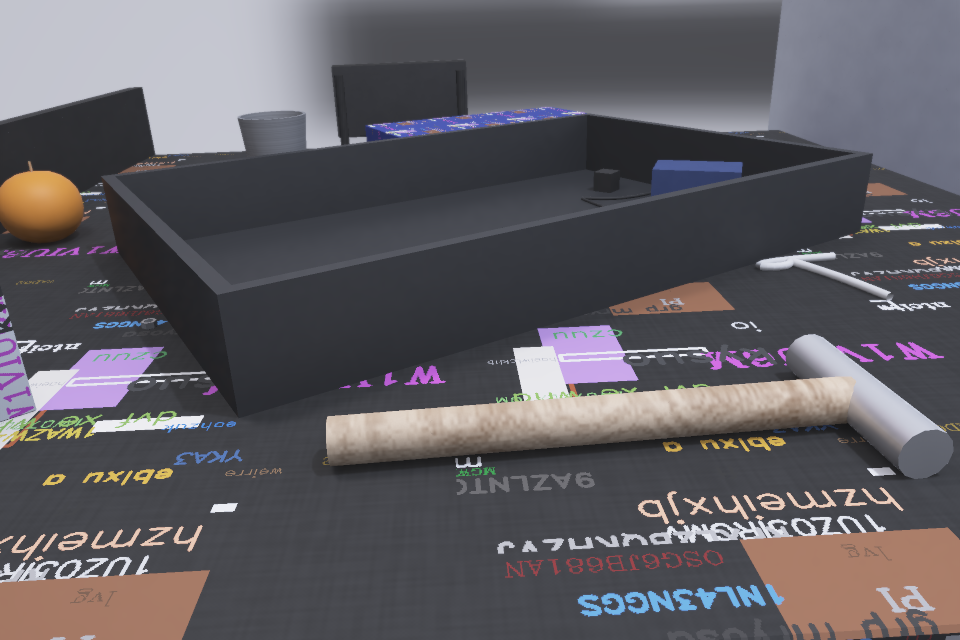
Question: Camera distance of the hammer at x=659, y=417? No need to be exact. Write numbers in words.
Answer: Thirty-eight centimetres.

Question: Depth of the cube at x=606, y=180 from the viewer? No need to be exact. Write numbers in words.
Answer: Eighty-nine centimetres.

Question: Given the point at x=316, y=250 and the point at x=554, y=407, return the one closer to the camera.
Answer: The point at x=554, y=407.

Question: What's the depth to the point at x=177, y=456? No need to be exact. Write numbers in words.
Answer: Thirty-nine centimetres.

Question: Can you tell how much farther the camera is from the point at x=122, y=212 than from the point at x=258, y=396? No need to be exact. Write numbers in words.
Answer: Twenty-one centimetres.

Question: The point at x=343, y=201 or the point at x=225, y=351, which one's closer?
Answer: The point at x=225, y=351.

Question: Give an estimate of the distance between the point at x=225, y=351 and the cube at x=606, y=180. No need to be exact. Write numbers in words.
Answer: Fifty-eight centimetres.

